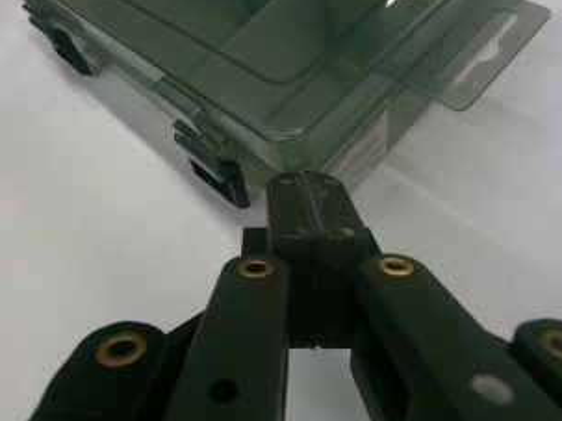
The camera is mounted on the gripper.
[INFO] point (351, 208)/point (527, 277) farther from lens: point (527, 277)
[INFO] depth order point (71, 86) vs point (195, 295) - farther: point (71, 86)
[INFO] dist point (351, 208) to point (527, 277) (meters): 0.065
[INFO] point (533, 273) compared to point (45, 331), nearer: point (533, 273)
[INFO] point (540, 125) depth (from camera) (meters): 0.137
